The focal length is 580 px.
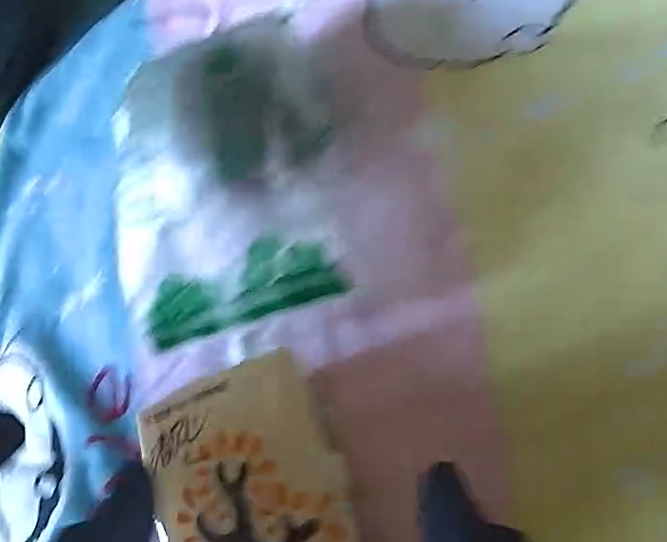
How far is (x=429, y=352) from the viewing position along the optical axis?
0.494 feet

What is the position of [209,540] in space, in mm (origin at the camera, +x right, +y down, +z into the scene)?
(-30, 65, 129)

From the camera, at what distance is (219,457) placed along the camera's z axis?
13.8cm

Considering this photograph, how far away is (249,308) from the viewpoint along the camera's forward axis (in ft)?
0.502

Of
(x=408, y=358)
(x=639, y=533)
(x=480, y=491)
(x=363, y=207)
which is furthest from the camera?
(x=363, y=207)

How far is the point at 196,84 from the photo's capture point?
151 millimetres

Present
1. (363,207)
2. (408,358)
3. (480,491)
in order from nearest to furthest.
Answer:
(480,491) → (408,358) → (363,207)

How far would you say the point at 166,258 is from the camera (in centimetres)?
15.6

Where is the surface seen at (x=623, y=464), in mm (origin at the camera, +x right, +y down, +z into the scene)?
(69, 43, 119)

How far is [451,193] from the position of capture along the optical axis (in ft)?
0.536

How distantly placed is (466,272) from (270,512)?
8.0 centimetres

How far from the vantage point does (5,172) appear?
0.288m

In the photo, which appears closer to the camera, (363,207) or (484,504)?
(484,504)

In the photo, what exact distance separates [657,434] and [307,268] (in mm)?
95

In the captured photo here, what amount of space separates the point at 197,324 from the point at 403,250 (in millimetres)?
61

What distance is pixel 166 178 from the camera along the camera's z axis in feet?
0.483

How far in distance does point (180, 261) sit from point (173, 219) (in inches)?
0.48

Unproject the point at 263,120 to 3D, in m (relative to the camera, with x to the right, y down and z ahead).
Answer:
(-0.018, -0.040, 0.148)

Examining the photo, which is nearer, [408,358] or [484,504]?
[484,504]

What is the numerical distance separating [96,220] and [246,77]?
0.394 feet

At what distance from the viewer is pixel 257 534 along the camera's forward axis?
0.413 feet

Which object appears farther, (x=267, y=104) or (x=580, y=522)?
(x=267, y=104)
